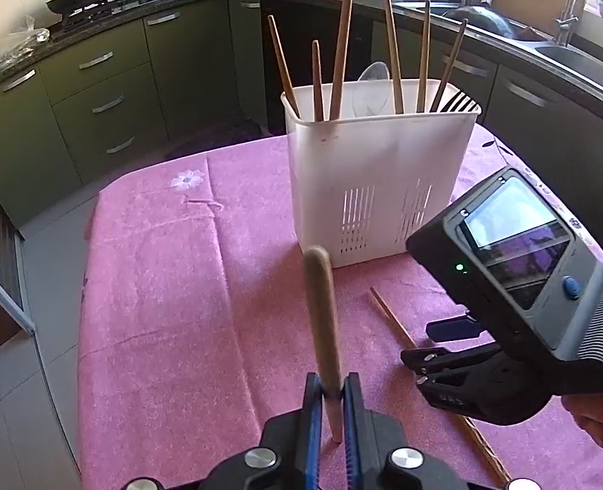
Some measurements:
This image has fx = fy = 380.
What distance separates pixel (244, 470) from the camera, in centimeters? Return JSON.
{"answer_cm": 7.1}
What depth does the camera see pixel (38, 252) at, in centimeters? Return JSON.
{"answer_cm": 141.1}
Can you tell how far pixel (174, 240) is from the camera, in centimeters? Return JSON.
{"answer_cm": 38.7}
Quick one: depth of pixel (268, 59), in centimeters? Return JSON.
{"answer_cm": 145.8}
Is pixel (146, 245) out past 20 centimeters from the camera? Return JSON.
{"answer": true}
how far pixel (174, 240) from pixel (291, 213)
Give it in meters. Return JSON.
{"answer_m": 0.129}
